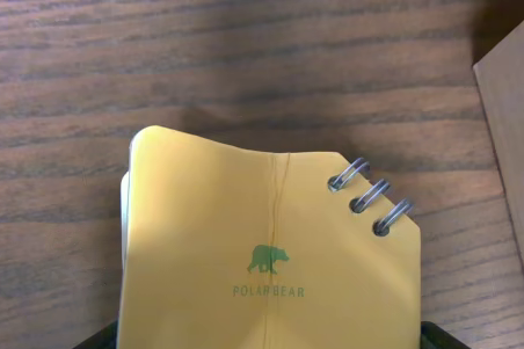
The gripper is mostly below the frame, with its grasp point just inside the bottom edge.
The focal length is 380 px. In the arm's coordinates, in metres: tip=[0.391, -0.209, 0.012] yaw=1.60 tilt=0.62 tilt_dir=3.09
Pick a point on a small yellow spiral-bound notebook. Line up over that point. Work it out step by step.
Small yellow spiral-bound notebook: at (269, 322)
Spot straight below the gripper: (266, 342)
Gap right in the picture ≈ -0.001 m
Gap up in the picture ≈ 0.006 m
Picture right, in the arm's axes = (cos(yaw), sin(yaw)) = (cos(1.60), sin(1.60)) = (-0.029, 1.000)
Picture up, in the arm's axes = (-sin(yaw), cos(yaw)) = (-1.000, -0.029)
Move = gap right · picture right + gap up · picture up = -0.001 · (-0.029, 1.000) + 0.006 · (-1.000, -0.029) = (-0.006, -0.001) m
Goal = tip + move = (0.391, -0.209) + (-0.006, -0.001) = (0.385, -0.210) m
Distance to move = √((-0.006)² + (-0.001)²) = 0.006 m
Already lined up (within 0.02 m)? 0.006 < 0.02, so yes
